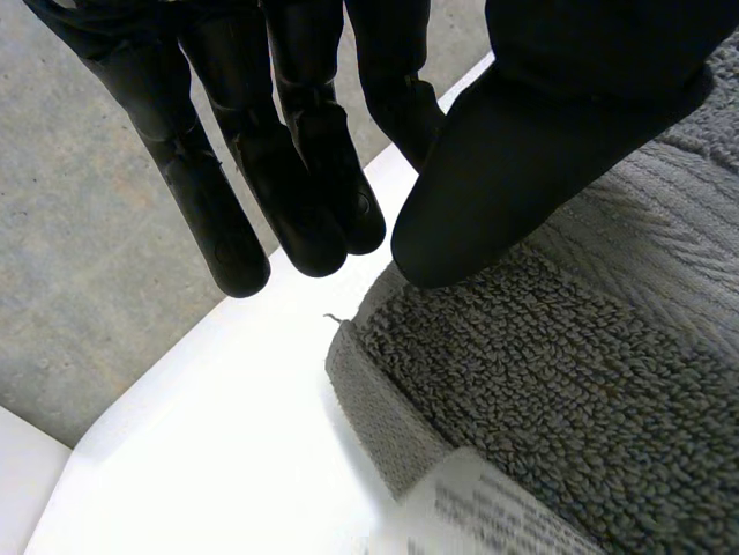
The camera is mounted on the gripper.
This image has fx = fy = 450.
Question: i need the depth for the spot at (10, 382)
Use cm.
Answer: 48 centimetres.

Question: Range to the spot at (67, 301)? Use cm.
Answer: 49 centimetres.

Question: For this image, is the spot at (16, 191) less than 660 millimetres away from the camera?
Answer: Yes.

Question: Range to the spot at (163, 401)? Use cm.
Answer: 43 centimetres.

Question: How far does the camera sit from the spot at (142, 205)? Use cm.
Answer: 49 centimetres.

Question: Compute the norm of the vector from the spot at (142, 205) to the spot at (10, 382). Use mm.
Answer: 236 millimetres.

